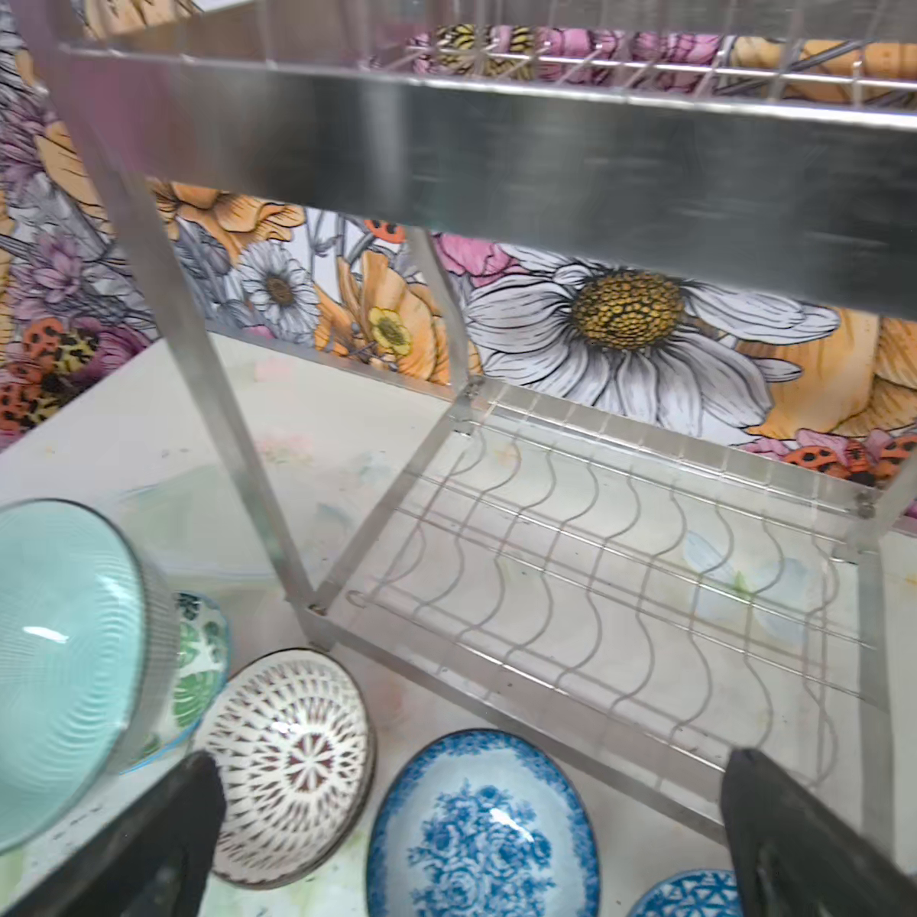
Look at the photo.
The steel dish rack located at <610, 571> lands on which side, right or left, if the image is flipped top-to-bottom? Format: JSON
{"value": "right"}
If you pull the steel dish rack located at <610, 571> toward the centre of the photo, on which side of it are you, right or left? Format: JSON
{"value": "left"}
